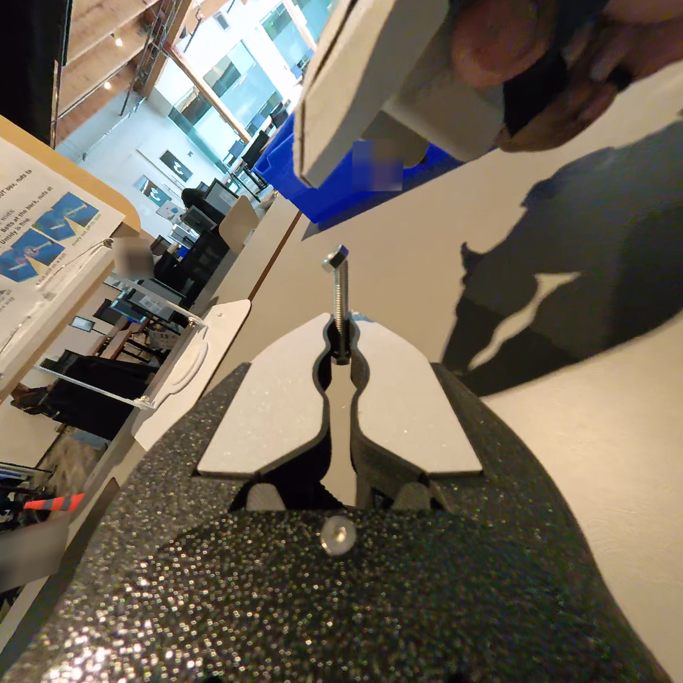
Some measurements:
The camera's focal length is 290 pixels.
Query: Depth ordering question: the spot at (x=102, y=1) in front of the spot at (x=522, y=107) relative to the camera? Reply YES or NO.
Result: NO
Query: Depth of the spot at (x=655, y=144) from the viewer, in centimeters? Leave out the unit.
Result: 16.0
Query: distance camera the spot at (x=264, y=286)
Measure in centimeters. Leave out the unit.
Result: 40.7
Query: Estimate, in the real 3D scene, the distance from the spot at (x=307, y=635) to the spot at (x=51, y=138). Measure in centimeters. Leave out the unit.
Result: 560.2
